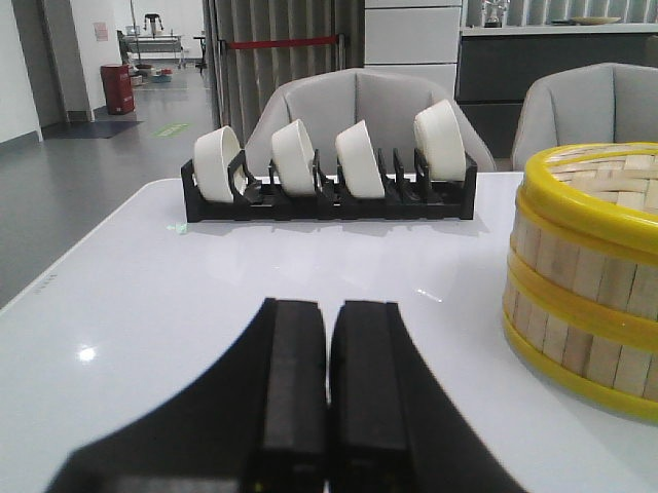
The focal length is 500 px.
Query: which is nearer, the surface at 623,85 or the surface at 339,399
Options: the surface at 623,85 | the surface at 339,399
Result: the surface at 339,399
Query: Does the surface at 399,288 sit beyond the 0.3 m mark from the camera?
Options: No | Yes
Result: Yes
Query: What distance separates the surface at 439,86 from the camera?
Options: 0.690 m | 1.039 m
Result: 1.039 m
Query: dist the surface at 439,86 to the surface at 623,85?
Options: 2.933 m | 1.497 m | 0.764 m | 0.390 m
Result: 0.390 m
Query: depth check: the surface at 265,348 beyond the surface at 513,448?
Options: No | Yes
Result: No
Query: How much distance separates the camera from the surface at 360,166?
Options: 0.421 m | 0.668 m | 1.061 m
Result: 0.668 m
